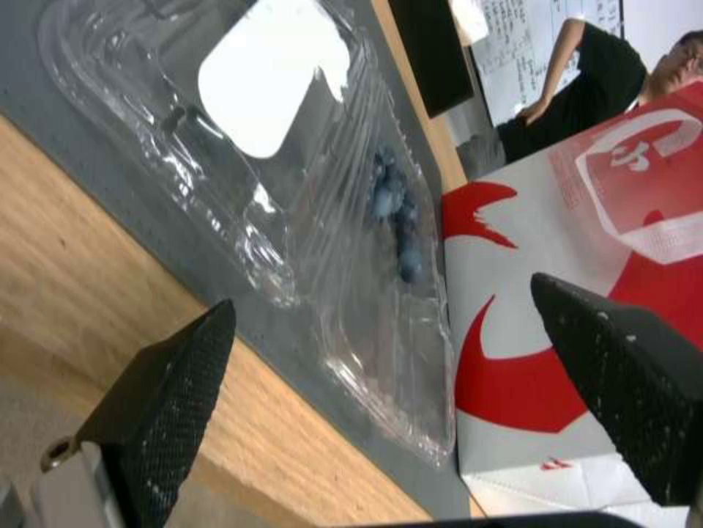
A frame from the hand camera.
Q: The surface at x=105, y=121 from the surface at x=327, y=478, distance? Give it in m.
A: About 0.134 meters.
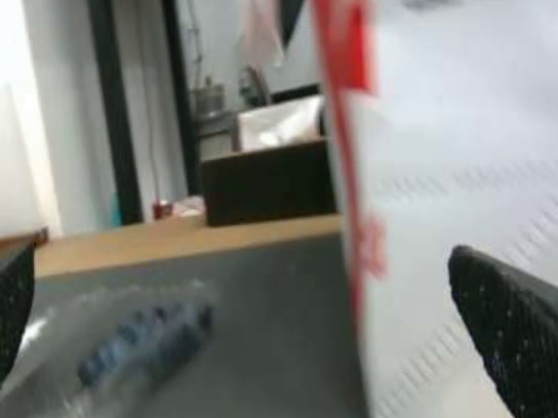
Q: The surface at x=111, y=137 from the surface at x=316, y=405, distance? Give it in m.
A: About 0.810 meters.
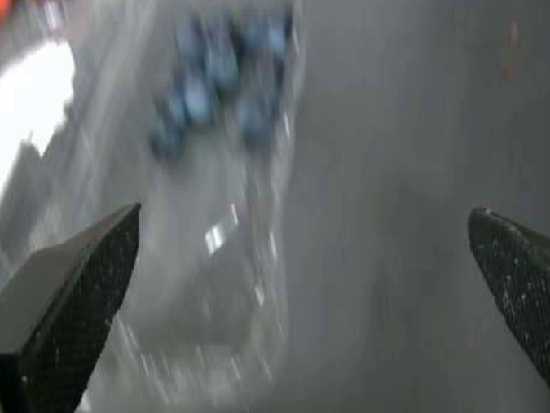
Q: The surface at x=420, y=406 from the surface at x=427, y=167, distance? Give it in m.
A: About 0.106 meters.
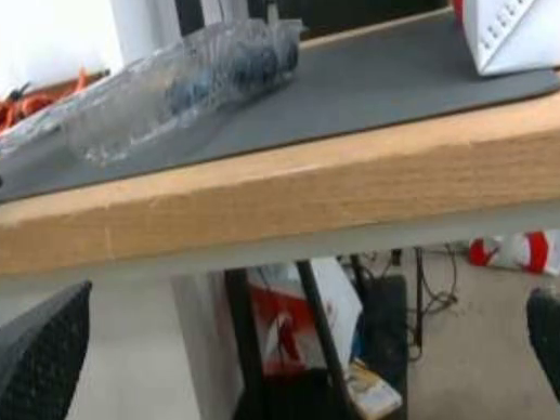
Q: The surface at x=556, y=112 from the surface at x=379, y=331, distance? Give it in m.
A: About 1.258 meters.
